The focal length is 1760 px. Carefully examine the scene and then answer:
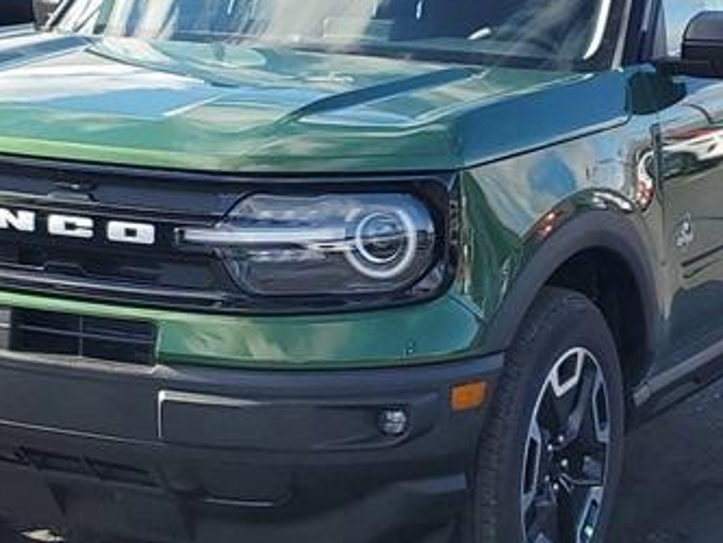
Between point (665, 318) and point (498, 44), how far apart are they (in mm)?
870

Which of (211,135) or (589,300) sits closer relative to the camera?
(211,135)

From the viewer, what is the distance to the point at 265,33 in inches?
194

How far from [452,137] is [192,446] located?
2.84ft

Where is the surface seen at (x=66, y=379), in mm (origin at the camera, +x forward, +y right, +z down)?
(3657, -616, 224)

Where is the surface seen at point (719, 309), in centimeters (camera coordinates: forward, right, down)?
(527, 107, 11)

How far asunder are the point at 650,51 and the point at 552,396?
112 cm

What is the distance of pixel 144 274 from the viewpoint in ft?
12.2

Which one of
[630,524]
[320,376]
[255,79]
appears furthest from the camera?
[630,524]

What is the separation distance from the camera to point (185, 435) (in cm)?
360

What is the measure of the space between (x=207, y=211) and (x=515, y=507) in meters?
1.02

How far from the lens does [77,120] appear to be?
3.80 m

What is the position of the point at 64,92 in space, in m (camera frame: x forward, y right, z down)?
(4.03, -0.68, -0.41)

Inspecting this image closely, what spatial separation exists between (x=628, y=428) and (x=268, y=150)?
1.58 m

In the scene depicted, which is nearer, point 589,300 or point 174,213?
point 174,213

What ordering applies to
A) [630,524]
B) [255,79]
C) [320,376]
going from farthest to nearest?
[630,524]
[255,79]
[320,376]

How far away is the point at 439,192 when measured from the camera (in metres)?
3.73

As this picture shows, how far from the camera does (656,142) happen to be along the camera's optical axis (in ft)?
15.3

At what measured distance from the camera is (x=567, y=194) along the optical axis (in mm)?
4151

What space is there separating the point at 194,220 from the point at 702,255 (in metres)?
1.91

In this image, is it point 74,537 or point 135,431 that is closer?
point 135,431

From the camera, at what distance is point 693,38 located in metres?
4.70

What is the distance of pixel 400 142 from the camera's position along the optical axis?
372 cm
